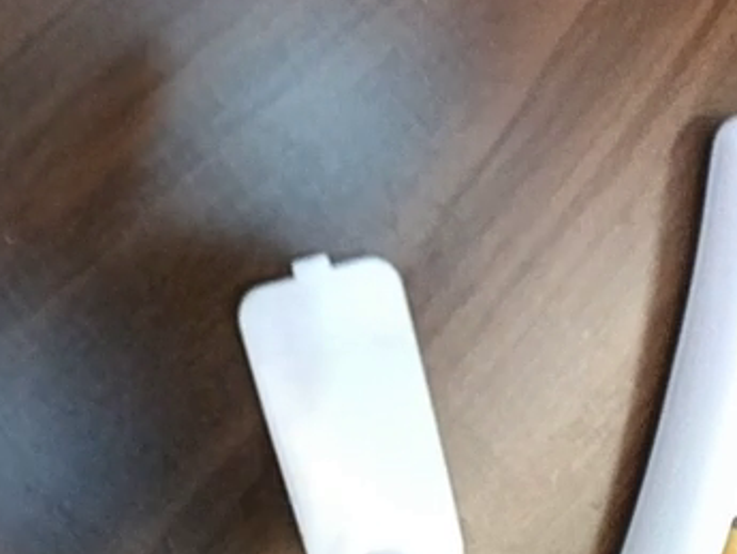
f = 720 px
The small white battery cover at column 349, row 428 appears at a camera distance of 121 mm.
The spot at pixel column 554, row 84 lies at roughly 127 mm from the camera.
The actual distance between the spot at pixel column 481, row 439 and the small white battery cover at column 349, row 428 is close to 26 mm.
